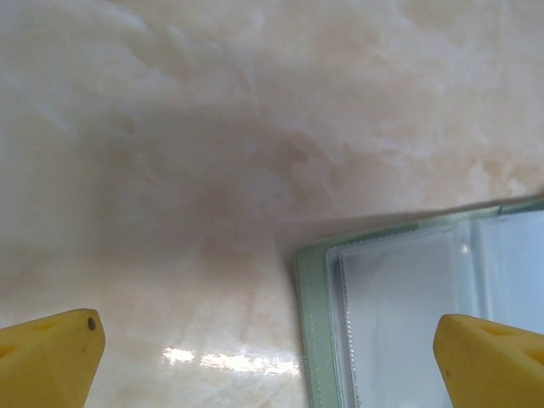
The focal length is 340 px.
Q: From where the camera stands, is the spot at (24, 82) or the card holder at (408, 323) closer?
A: spot at (24, 82)
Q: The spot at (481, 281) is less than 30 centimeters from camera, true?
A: Yep.
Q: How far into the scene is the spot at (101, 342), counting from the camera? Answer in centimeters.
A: 9.4
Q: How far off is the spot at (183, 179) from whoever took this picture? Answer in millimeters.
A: 131
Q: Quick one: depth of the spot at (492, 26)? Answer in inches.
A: 6.0
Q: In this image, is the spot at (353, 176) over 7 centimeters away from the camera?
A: Yep.
